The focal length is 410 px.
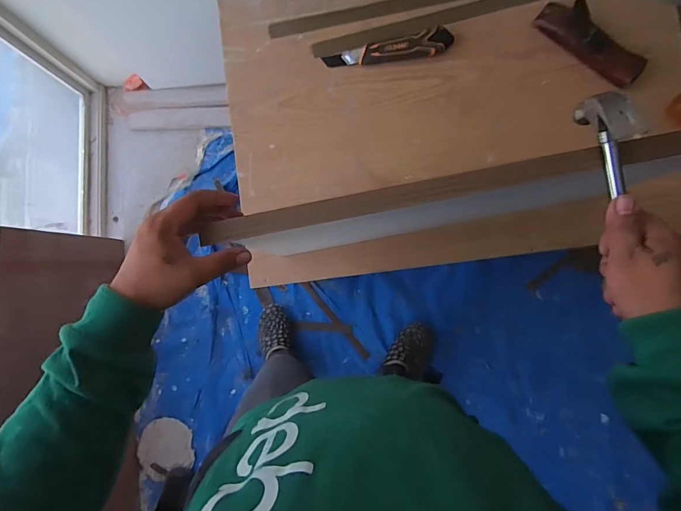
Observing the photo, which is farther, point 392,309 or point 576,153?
point 392,309

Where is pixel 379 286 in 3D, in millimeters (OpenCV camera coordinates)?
(124, 98, 1346)

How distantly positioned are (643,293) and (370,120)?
0.508m

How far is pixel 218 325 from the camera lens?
1.333 m

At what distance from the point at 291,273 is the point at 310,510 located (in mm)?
526

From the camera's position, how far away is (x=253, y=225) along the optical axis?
39.8cm

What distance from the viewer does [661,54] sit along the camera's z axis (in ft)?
2.356

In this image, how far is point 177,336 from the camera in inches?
53.89

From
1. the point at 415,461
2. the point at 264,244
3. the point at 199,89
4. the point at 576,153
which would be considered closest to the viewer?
the point at 415,461

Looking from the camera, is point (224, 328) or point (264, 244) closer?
point (264, 244)

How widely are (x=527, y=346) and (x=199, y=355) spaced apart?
103.8cm

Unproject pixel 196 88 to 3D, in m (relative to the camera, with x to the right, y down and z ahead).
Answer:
(-0.524, -0.607, 1.422)

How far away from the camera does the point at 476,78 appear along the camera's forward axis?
736 mm

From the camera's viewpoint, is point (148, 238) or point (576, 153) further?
point (576, 153)

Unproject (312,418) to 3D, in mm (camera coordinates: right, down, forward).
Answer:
(-22, 125, 318)

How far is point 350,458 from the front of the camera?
0.881 feet

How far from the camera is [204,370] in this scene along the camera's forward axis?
1.327 metres

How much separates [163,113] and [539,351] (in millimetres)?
1461

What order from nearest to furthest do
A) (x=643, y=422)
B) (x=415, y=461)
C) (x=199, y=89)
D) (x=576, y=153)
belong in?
1. (x=415, y=461)
2. (x=643, y=422)
3. (x=576, y=153)
4. (x=199, y=89)

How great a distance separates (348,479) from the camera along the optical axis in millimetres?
250

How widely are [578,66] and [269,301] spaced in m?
1.020

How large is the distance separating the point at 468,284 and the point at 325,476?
1164 millimetres

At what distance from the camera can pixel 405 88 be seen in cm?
73.1
